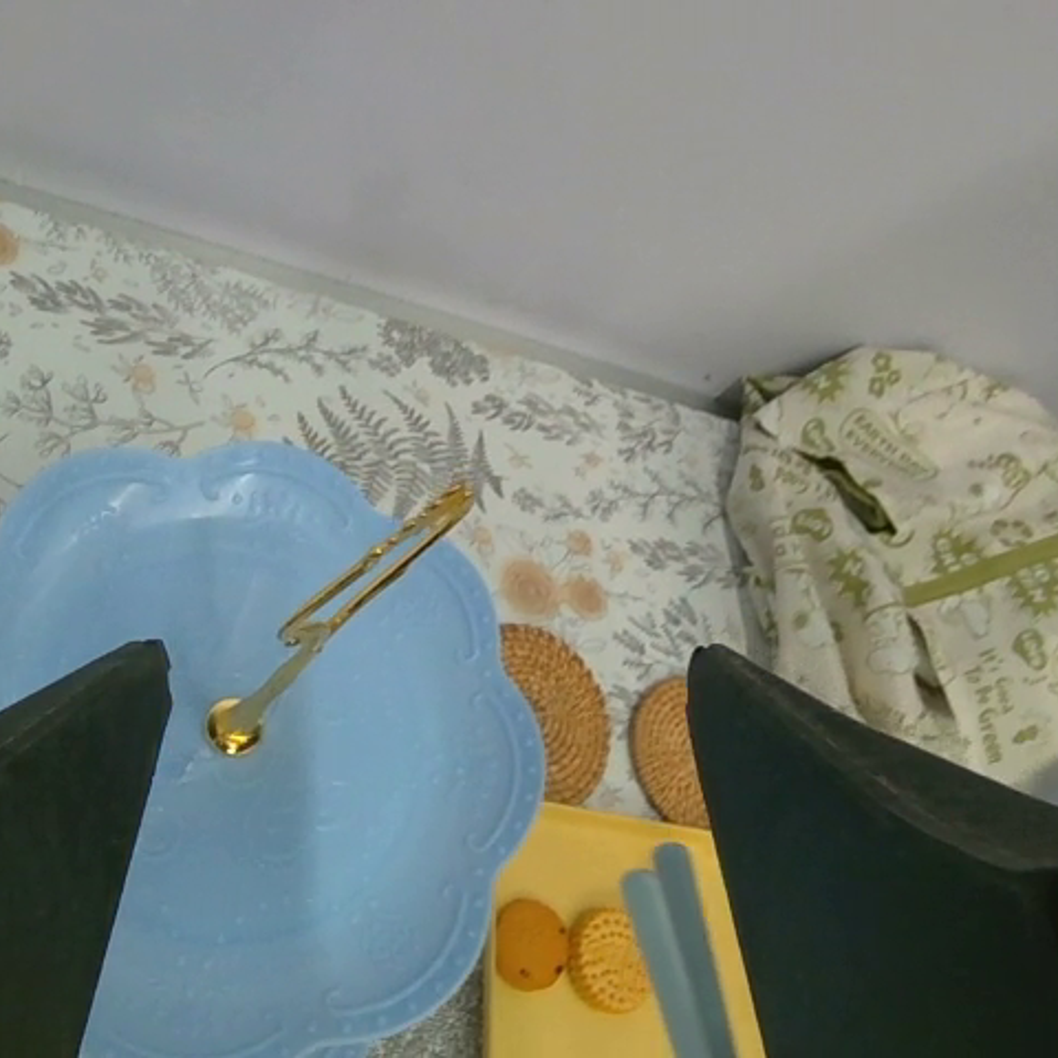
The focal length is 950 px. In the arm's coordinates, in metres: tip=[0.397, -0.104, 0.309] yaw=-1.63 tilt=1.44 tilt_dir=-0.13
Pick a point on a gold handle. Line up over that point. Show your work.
Gold handle: pixel (234, 721)
Going straight down, the gripper lands at: (241, 811)
Error right in the image ≈ -0.005 m
Error up in the image ≈ 0.020 m
Image right, in the arm's axes = (cos(yaw), sin(yaw)) = (cos(-1.63), sin(-1.63)) = (-0.059, -0.998)
Image up, in the arm's axes = (-sin(yaw), cos(yaw)) = (0.998, -0.059)
Move = error right * image right + error up * image up = -0.005 * (-0.059, -0.998) + 0.020 * (0.998, -0.059) = (0.020, 0.004) m
Goal = tip + move = (0.397, -0.104) + (0.020, 0.004) = (0.417, -0.100) m
Distance to move = sqrt(0.020^2 + 0.004^2) = 0.02040 m
Lined up before the move (within 0.02 m)? 0.02040 >= 0.02, so no
